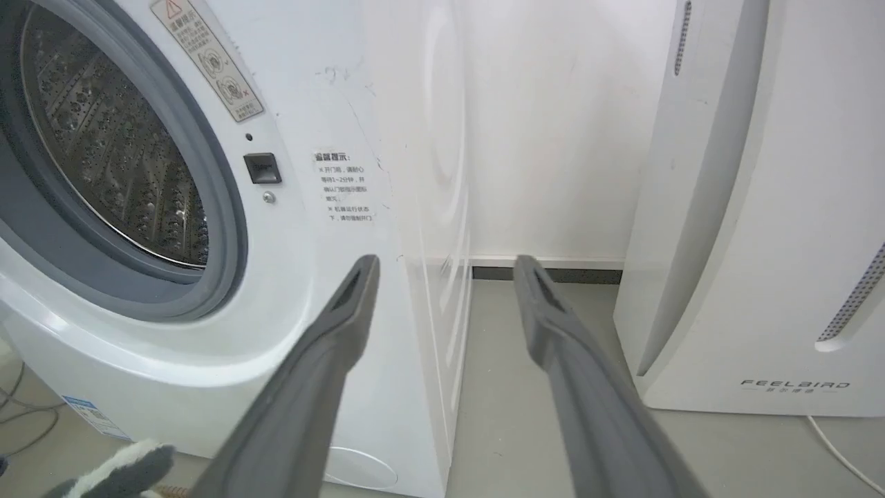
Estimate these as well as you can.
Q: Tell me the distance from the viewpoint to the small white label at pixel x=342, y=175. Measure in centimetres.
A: That's 21 cm.
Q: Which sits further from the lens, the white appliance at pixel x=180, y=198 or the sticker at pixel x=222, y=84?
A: The more distant is the white appliance.
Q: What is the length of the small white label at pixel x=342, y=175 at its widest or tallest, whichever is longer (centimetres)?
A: I make the small white label at pixel x=342, y=175 about 5 cm.
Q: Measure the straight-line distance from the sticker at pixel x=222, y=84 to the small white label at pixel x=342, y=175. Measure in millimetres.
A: ~99 mm
